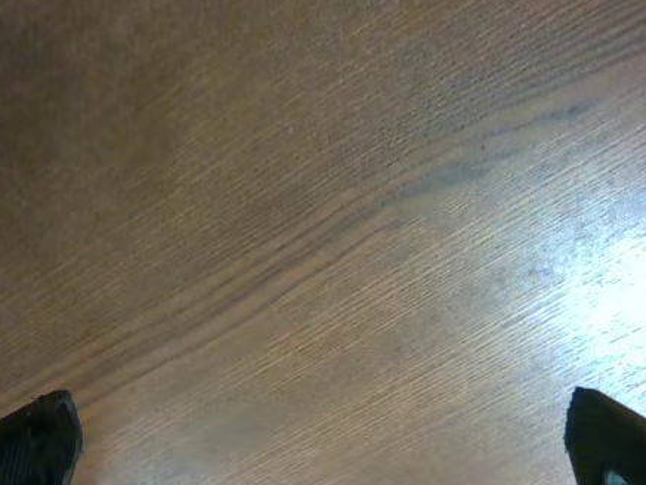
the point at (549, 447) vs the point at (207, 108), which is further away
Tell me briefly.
The point at (549, 447) is the more distant one.

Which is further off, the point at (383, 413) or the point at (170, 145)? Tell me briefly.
Probably the point at (383, 413).

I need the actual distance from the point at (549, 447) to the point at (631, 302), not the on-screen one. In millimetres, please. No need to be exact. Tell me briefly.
88 mm

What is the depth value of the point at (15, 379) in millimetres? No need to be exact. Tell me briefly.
234 mm or so.

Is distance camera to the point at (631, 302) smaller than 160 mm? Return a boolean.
false

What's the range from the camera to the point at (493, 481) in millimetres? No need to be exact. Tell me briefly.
It's 261 mm away.

